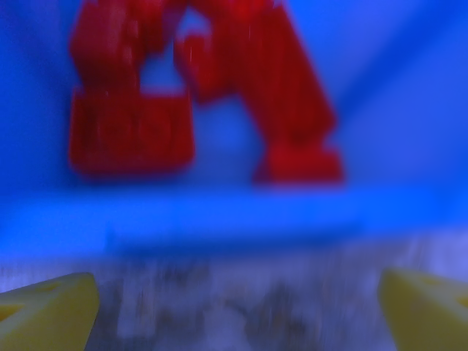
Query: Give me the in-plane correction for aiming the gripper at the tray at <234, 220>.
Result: left: 0.001 m, then up: 0.026 m
